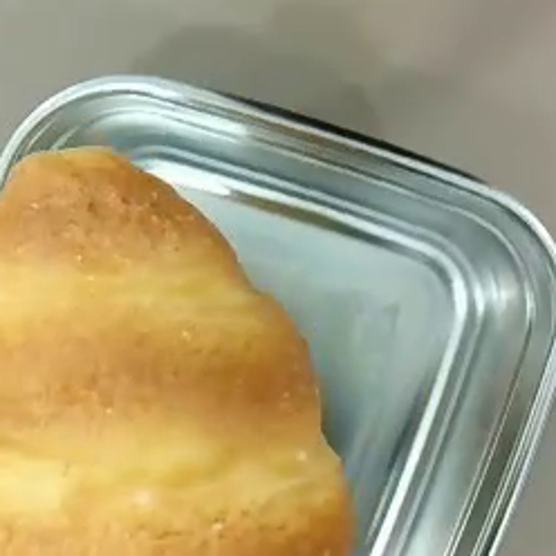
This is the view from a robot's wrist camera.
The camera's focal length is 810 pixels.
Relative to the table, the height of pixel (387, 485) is 0.0 cm.
